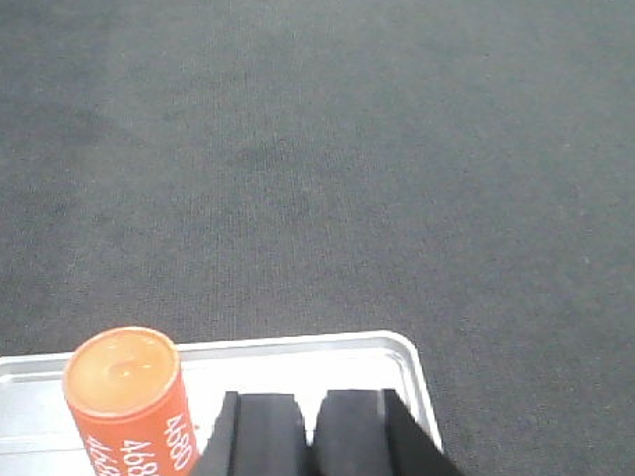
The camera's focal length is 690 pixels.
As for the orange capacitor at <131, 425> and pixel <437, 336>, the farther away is pixel <437, 336>.
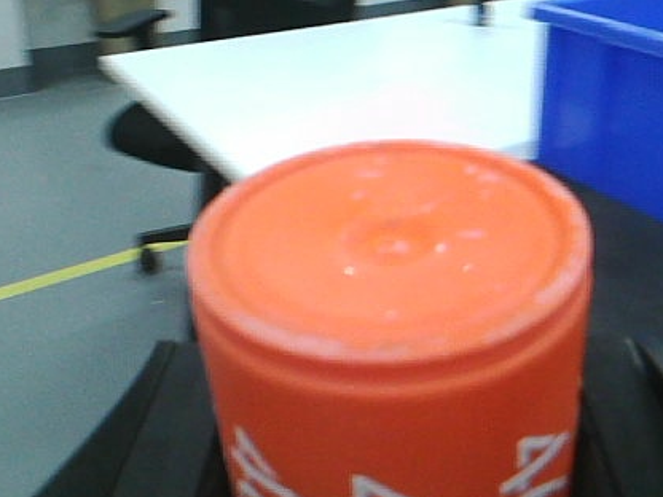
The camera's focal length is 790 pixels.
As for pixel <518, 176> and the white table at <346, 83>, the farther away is the white table at <346, 83>.
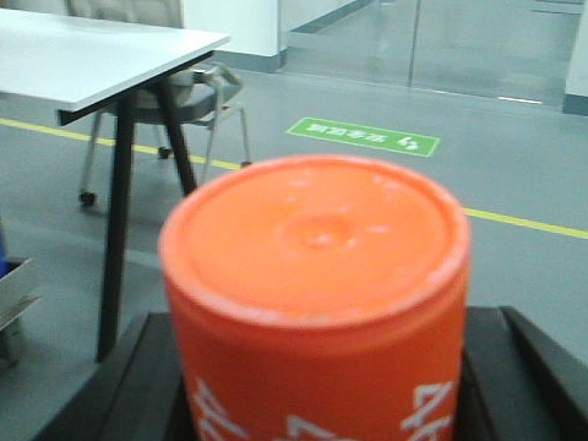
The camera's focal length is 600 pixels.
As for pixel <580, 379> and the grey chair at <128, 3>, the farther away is the grey chair at <128, 3>.
